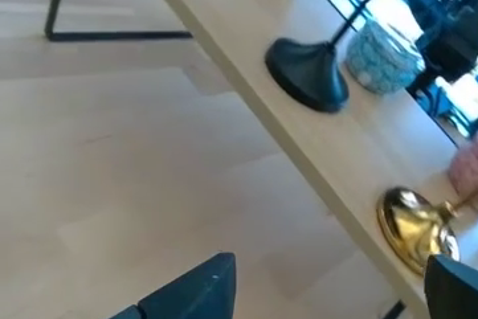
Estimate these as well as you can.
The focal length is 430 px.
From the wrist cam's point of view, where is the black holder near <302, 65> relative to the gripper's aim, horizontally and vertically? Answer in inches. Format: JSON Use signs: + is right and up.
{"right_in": -0.1, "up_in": 1.6}
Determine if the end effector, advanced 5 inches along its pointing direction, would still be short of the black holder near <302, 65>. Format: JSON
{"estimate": true}
